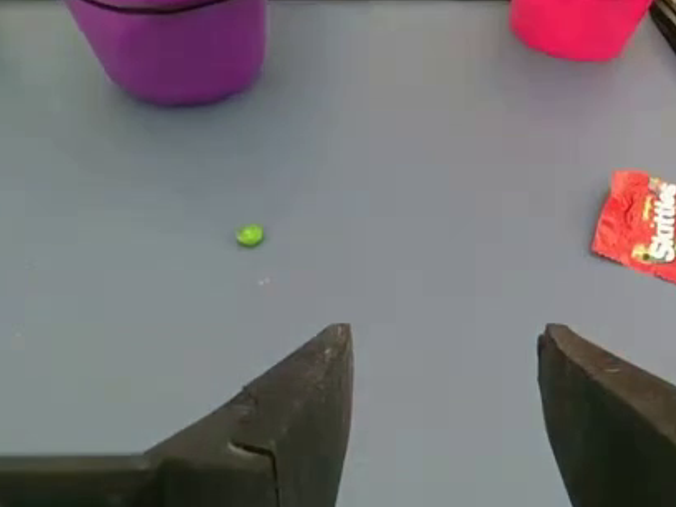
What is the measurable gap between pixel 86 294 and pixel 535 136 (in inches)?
12.20

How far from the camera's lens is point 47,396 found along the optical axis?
0.266 m

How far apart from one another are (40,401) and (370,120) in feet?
0.873

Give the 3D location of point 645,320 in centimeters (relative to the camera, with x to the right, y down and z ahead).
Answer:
(17.3, 3.8, 28.3)

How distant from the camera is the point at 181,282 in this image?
1.003ft

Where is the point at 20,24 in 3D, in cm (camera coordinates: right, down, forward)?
(-26.2, -19.2, 47.6)

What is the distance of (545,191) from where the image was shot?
1.140 ft

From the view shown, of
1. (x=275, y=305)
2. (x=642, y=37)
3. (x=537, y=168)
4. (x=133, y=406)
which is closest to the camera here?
(x=133, y=406)

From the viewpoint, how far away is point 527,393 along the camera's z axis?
0.259 m

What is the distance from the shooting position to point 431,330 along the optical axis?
28.3 cm

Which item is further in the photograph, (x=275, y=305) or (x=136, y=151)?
(x=136, y=151)

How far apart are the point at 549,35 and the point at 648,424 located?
1.483 feet

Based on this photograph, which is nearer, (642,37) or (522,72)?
(522,72)

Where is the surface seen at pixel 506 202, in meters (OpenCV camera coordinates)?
(0.110, -0.033, 0.340)

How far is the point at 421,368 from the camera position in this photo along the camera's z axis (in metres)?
0.269

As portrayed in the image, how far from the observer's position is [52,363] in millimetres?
277

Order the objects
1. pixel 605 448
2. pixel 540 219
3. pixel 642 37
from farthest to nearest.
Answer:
1. pixel 642 37
2. pixel 540 219
3. pixel 605 448

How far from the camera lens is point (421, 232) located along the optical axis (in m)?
0.326

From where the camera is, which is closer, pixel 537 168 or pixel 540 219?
pixel 540 219

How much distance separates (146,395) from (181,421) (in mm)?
23

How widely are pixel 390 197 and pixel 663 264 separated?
17.2 cm

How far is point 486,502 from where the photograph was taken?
0.228 m

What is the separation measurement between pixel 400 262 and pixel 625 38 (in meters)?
0.313
